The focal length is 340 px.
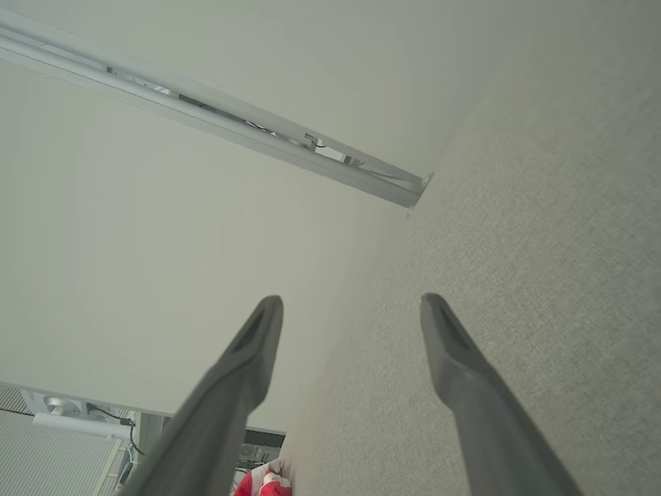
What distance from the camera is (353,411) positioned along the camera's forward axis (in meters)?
0.362

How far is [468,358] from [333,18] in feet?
1.968

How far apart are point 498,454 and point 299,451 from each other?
1.755 ft

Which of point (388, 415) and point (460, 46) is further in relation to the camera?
point (460, 46)

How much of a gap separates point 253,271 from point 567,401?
71.5 centimetres

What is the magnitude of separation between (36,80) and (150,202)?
0.266 meters

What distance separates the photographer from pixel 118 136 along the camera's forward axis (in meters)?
0.639

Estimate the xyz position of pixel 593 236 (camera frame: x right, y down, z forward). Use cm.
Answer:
(13.1, -0.6, 16.1)

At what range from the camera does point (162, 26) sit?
541 mm

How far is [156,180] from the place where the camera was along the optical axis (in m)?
0.685

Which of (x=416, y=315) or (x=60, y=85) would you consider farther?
(x=60, y=85)

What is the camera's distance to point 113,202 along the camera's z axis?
71.0cm

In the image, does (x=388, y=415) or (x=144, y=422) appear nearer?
(x=388, y=415)

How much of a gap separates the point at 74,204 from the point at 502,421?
2.820 feet

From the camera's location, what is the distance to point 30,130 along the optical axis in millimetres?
631

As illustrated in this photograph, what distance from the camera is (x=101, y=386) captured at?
3.324 ft

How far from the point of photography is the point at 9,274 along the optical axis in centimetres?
80.2

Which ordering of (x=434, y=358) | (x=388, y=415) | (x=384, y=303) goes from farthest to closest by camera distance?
(x=384, y=303), (x=388, y=415), (x=434, y=358)

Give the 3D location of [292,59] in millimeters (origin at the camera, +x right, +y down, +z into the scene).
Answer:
(-62, -313, 569)

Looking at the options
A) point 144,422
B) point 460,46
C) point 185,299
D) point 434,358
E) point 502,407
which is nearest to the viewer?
point 502,407

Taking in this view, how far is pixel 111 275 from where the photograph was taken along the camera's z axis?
0.806 metres

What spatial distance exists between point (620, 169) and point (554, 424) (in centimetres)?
12.7

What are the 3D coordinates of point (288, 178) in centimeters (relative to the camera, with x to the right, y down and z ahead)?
(-8.2, -13.7, 68.5)
